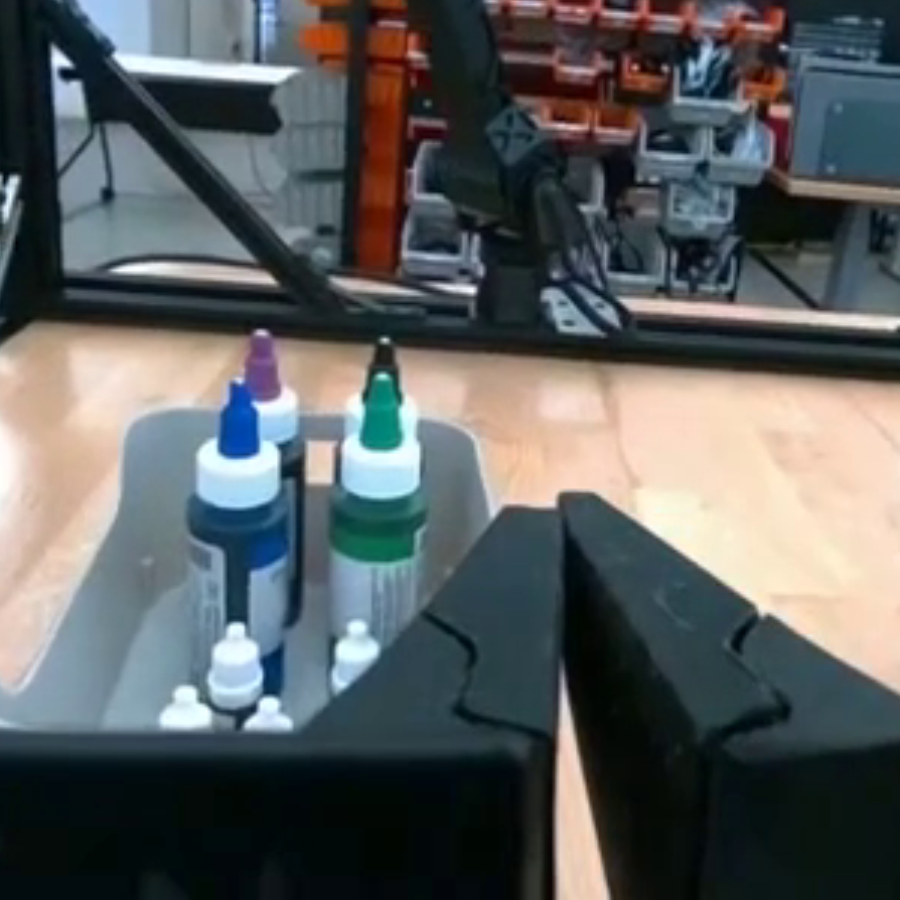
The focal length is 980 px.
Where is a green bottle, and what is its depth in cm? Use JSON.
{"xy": [379, 508], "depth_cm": 33.0}
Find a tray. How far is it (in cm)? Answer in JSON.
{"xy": [110, 668], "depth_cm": 34.3}
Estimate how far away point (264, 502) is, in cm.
32.3
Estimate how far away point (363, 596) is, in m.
0.338
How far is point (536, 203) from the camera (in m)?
0.703
